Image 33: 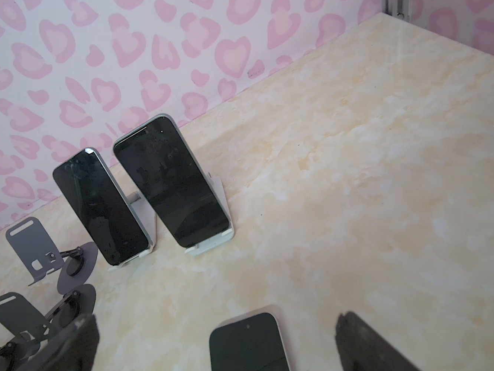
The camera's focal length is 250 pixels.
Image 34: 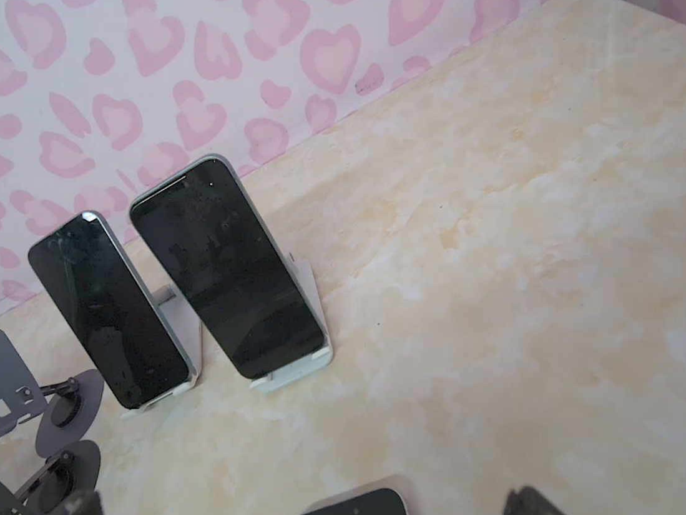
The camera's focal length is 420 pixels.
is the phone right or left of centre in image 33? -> left
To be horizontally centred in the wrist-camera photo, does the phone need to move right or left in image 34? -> right
